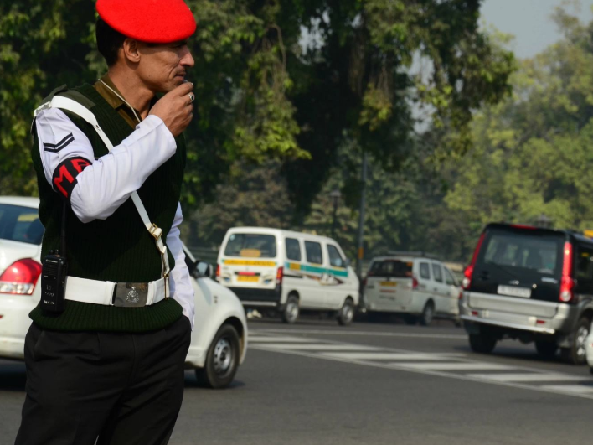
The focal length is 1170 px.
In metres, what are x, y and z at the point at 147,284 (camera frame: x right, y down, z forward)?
(-0.37, 0.15, 2.89)

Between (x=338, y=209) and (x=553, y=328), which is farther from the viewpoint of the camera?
(x=338, y=209)

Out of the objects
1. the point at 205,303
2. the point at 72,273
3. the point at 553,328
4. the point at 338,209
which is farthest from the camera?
the point at 338,209

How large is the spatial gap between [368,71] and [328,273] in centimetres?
553

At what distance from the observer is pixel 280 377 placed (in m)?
12.0

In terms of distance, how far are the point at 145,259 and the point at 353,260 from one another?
73434mm

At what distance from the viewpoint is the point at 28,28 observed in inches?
926

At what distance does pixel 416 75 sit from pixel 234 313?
18.2 meters

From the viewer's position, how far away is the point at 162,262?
9.64 feet

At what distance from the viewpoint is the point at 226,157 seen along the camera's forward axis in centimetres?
2706

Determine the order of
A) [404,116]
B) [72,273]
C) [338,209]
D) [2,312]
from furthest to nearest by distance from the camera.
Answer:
[338,209]
[404,116]
[2,312]
[72,273]

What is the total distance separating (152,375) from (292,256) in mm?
22675

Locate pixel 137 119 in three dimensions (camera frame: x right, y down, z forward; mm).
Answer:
(-400, -260, 2954)

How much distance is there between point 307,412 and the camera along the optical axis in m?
9.27

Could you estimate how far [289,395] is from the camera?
34.1 feet

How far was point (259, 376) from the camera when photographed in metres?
12.0

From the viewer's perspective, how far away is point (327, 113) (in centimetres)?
3054

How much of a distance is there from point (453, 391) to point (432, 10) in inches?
675

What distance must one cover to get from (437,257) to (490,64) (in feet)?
40.9

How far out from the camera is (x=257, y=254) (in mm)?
25240

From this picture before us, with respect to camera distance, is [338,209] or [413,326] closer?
[413,326]

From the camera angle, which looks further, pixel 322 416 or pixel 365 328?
pixel 365 328

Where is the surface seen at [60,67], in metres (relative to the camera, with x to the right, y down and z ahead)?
(-5.17, -3.40, 25.73)
